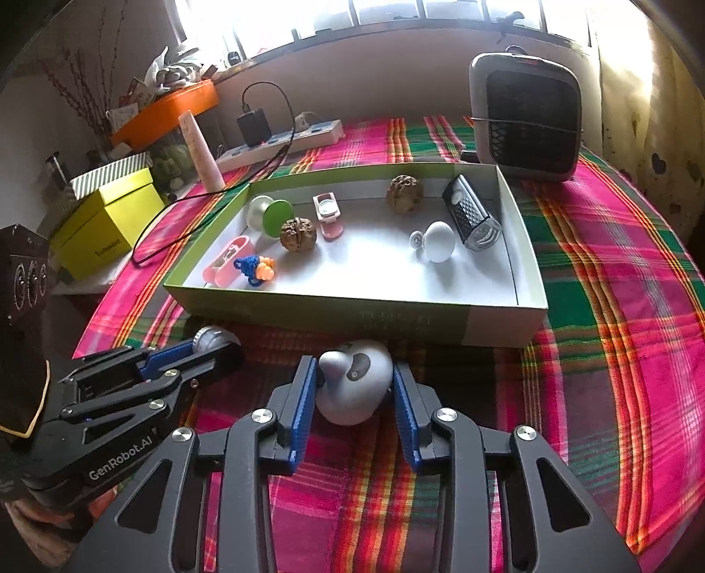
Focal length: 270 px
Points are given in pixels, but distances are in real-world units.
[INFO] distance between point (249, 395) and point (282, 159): 36.7 centimeters.
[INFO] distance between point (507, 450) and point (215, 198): 43.3 centimeters.
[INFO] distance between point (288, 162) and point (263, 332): 30.9 centimeters.
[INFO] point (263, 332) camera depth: 16.7 centimeters.
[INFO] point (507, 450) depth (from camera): 6.2 centimeters.
